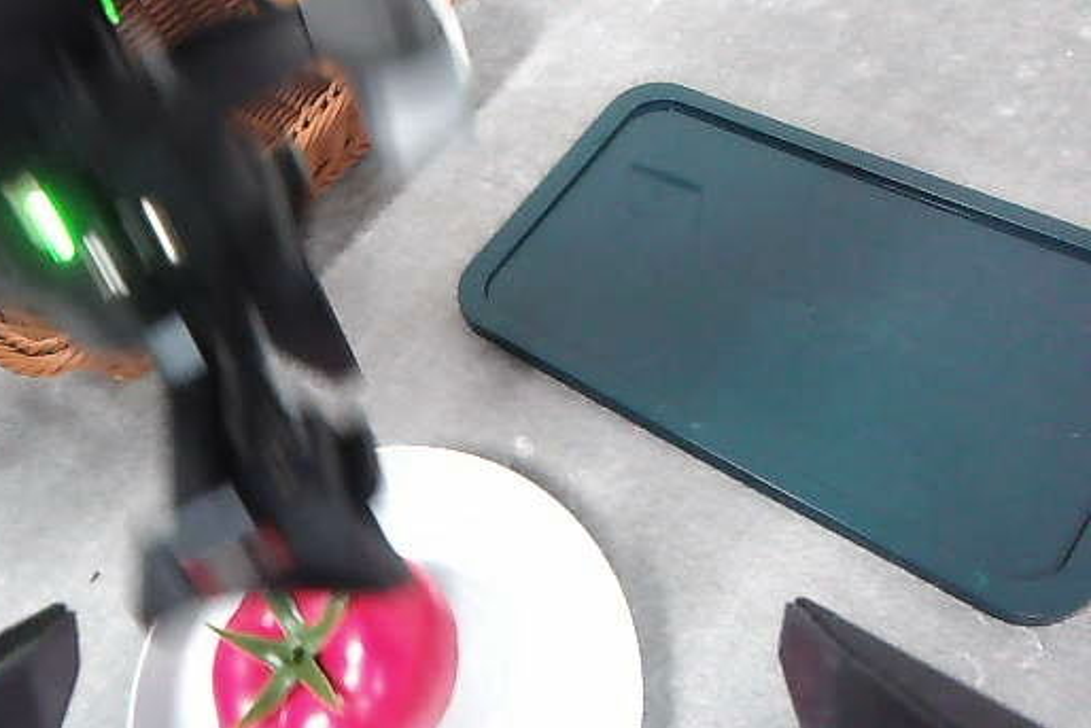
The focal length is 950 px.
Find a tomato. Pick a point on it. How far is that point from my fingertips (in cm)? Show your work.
Where the fingertips would meet: at (436, 632), depth: about 12.3 cm
Tomato: at (334, 682), depth: about 29.7 cm
Ahead = object depth - fingertip depth = 29.7 - 12.3 = 17.4 cm
Right of the fingertips: about -3.0 cm
Down from the fingertips: about 5.7 cm
Straight-line distance = sqrt(ahead^2 + right^2 + down^2) = sqrt(17.4^2 + (-3.0)^2 + 5.7^2) = 18.6 cm
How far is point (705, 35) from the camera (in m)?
0.489
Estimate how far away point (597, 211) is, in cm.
44.3
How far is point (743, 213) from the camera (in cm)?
42.5
